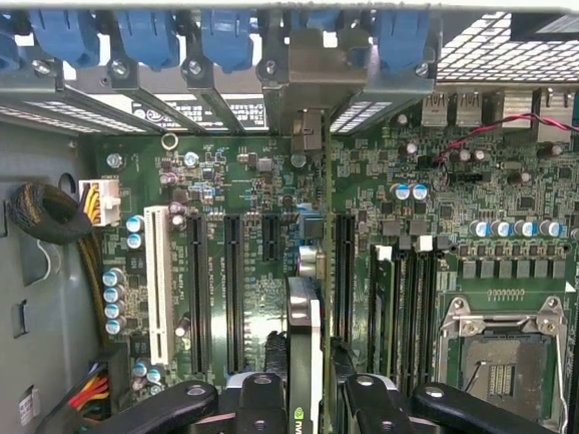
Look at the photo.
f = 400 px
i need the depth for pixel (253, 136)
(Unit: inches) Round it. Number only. 8
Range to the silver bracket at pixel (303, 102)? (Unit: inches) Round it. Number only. 5
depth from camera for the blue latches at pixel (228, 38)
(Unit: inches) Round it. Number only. 4
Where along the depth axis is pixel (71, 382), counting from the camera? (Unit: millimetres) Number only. 197
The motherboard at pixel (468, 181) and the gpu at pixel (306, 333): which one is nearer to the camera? gpu
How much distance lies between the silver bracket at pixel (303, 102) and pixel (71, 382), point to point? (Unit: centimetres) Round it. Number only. 18
